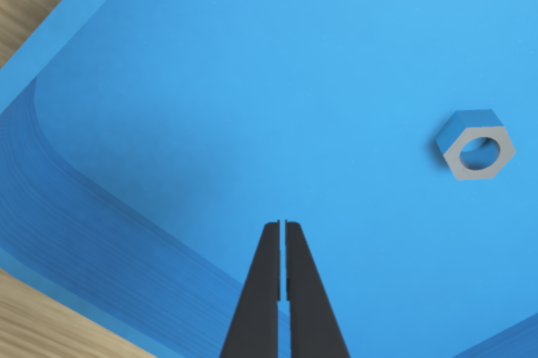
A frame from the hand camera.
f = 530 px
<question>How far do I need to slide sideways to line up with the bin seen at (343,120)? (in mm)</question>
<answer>About 26 millimetres to the right, I think.</answer>
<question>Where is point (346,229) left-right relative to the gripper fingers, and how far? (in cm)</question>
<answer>My estimate is 3.1 centimetres to the right.</answer>
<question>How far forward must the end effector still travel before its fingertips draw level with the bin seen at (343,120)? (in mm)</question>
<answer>About 85 millimetres along the axis.</answer>
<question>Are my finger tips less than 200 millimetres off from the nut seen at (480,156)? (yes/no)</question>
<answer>Yes.</answer>
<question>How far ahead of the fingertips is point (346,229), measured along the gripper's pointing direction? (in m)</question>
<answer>0.087 metres.</answer>
